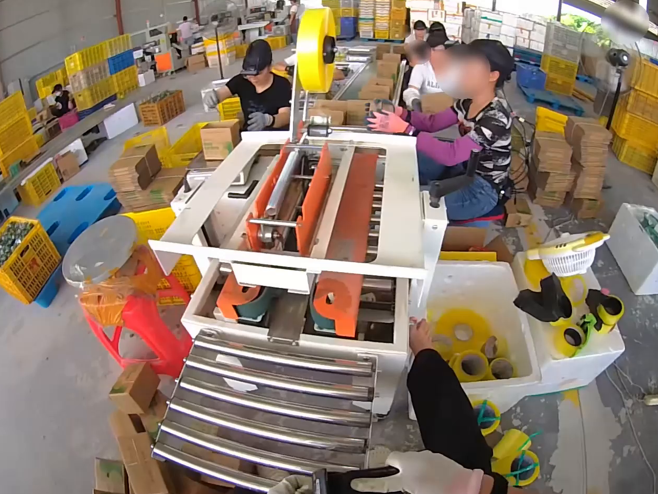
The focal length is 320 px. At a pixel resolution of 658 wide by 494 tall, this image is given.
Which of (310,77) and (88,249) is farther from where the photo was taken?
(88,249)

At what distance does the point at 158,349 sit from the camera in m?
1.024

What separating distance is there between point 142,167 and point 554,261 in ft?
6.734

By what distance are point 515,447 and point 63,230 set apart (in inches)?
116.52

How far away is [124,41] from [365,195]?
263.82 inches

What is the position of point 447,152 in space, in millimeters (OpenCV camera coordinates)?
(468, -376, 1178)

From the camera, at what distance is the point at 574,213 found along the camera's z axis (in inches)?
73.51

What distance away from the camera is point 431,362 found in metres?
0.750

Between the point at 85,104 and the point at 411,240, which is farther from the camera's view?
the point at 85,104

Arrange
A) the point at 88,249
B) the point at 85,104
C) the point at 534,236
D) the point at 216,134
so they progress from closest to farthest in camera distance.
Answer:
the point at 88,249
the point at 216,134
the point at 534,236
the point at 85,104

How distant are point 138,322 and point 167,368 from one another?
0.770 feet

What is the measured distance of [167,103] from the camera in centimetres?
370.0

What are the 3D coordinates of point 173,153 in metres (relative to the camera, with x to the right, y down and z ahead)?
(-1.070, -0.619, 1.933)

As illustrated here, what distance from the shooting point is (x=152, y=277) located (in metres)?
0.993

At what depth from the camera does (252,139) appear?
930 mm

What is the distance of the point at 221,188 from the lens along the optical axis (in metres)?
0.759

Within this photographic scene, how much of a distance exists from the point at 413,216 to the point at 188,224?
483 mm

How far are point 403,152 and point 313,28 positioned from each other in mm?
400

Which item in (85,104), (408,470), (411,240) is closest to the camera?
(408,470)

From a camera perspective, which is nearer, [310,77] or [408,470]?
[408,470]

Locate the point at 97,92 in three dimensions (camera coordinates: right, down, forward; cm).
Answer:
(-404.6, -255.5, 394.0)

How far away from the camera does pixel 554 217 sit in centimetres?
187.1

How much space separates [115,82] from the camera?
159.43 inches
